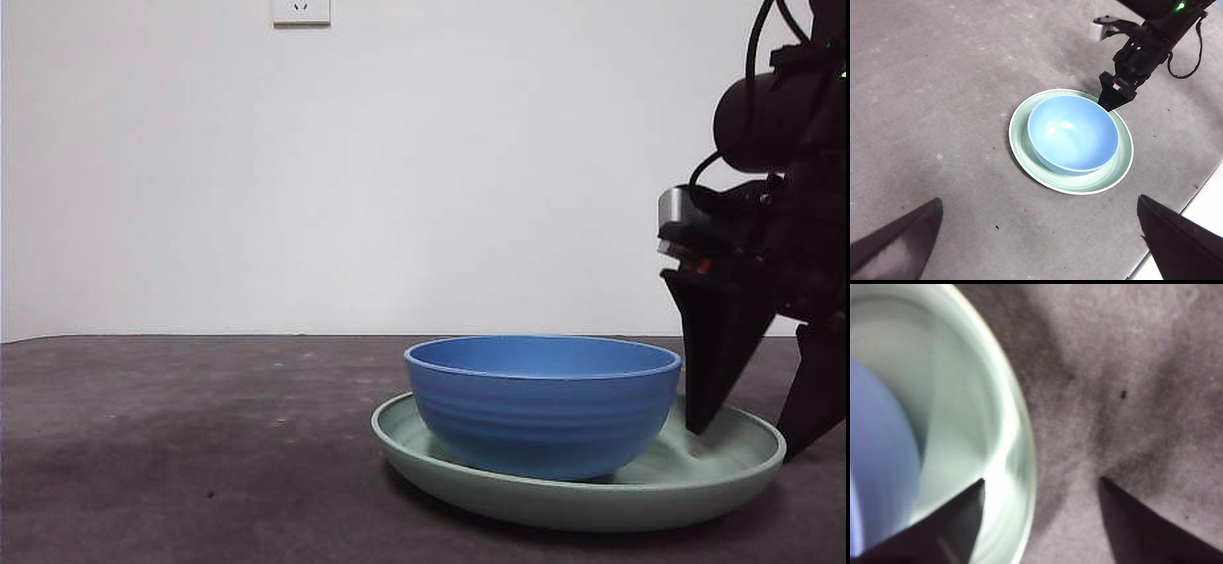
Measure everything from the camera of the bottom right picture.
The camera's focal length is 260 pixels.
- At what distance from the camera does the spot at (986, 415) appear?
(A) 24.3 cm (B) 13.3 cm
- B
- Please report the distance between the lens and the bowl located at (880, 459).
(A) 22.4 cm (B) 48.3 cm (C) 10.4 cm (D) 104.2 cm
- C
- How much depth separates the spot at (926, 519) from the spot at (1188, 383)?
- 2.1 cm
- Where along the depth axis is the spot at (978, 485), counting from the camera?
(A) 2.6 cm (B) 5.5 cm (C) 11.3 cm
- C
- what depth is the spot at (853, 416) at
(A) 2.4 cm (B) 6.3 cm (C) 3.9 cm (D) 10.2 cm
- D
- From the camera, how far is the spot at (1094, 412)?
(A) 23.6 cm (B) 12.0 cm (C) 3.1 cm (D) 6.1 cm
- B
